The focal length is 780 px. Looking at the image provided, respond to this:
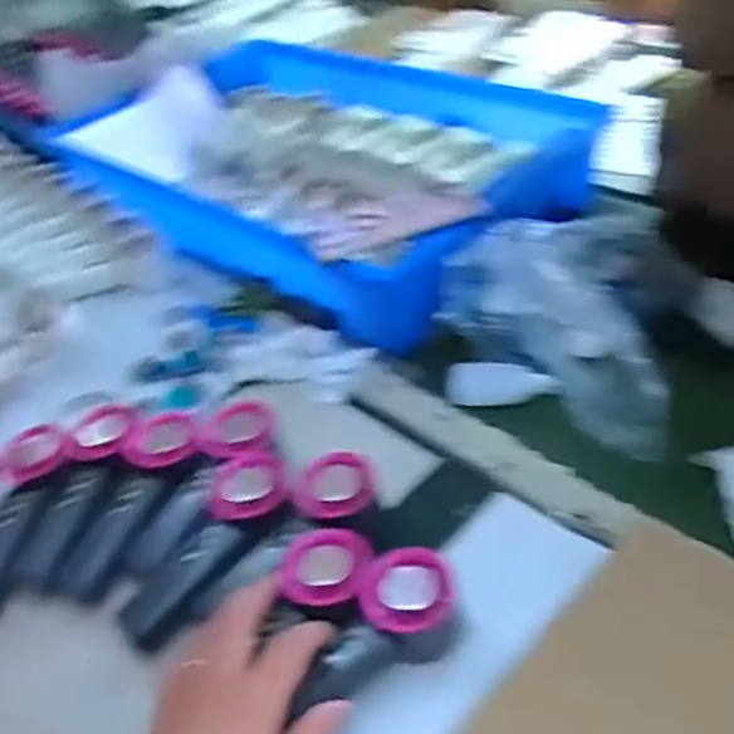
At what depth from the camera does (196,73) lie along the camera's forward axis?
115.5 cm

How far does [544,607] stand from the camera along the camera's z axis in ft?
1.72

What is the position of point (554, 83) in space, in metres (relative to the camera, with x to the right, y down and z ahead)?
(0.279, -0.421, 1.161)

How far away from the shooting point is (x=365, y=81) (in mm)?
1146

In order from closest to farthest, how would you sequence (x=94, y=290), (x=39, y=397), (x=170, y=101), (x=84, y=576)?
(x=84, y=576) < (x=39, y=397) < (x=94, y=290) < (x=170, y=101)

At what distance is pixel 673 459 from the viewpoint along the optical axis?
60.0 centimetres

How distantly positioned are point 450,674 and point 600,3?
4.220 ft

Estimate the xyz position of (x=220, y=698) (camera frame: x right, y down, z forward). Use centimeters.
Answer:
(-7.9, 17.8, 42.0)

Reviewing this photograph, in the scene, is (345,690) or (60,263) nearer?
(345,690)

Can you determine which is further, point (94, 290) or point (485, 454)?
point (94, 290)

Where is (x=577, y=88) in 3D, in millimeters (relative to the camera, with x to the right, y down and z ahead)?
(310, -410, 1153)

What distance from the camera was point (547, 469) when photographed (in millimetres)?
615

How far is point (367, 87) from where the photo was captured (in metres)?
1.13

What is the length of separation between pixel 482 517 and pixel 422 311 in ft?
0.77

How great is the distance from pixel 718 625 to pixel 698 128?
0.51m

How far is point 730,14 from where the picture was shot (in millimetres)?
739

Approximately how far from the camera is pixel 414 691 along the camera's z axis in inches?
19.18

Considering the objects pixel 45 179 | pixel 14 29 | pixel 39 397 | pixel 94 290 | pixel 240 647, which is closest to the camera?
pixel 240 647

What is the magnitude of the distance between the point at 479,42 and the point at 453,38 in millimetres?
50

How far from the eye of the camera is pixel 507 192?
30.65 inches

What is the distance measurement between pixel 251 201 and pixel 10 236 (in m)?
0.30

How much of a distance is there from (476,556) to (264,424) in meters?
0.20

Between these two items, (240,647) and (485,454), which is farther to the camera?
(485,454)
